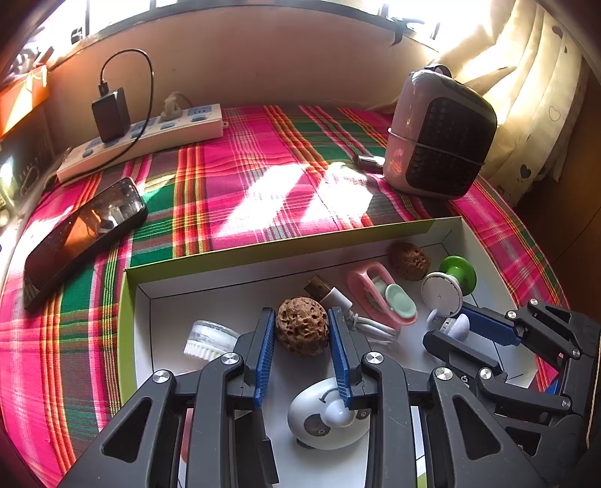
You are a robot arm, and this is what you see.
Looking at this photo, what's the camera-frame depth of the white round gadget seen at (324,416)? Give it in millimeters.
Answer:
approximately 83 millimeters
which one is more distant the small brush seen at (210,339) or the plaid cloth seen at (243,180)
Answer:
the plaid cloth
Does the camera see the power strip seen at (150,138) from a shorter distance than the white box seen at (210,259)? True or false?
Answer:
false
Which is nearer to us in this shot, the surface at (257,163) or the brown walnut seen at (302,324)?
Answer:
the brown walnut seen at (302,324)
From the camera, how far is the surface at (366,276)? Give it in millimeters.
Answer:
approximately 127 millimeters
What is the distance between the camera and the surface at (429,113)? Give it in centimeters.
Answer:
approximately 14.5 centimeters
